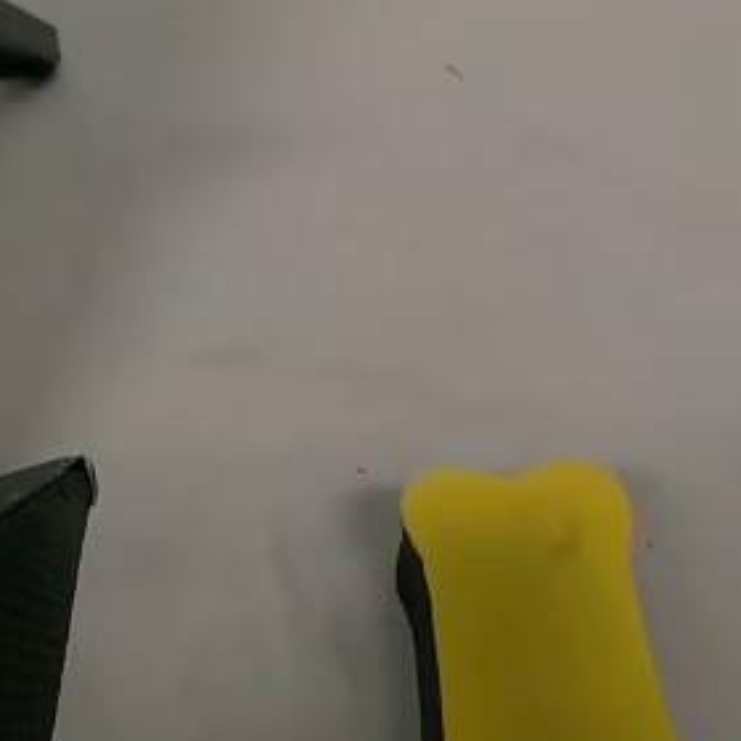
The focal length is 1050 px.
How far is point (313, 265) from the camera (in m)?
0.221
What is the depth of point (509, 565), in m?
0.174
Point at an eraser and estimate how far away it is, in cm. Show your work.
Location: (551, 694)
Endpoints: (423, 722), (665, 701)
Size in pixels = √((665 - 423)² + (722 - 701)²) = 243 px
Physical size ≈ 3.9 cm
Distance = focal length · physical size / size in pixels = 1050 · 3.9 / 243 = 16.9 cm
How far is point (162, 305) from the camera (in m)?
0.217
